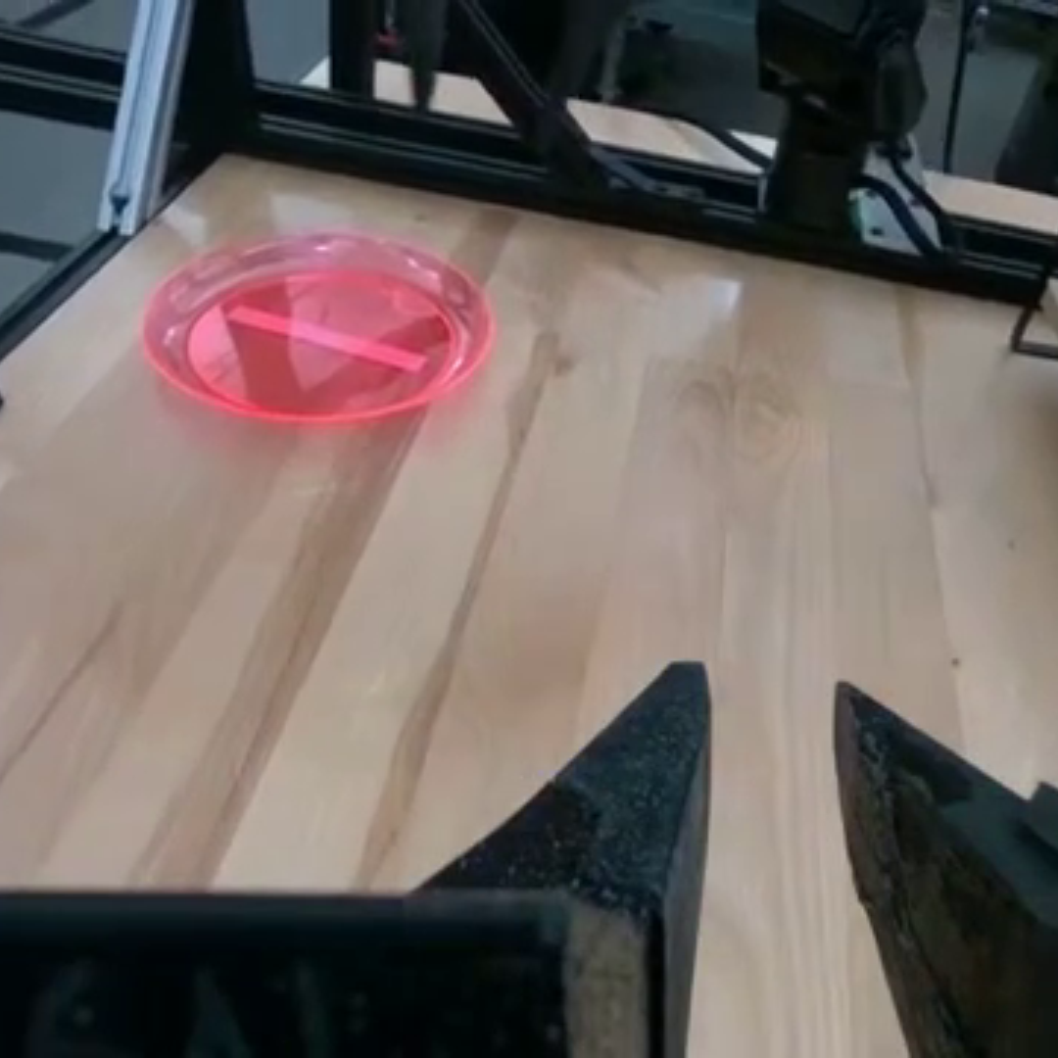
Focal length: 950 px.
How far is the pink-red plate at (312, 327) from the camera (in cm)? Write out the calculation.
Actual span ≈ 15.6 cm
Edges: (145, 327), (492, 327)
Span in the image = 492 − 145 = 347 px
Distance = focal length × actual span / span in the image = 950 × 15.6 / 347 = 42.7 cm
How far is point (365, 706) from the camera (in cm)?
31.5
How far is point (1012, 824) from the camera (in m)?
0.067
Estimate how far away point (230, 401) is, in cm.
40.7
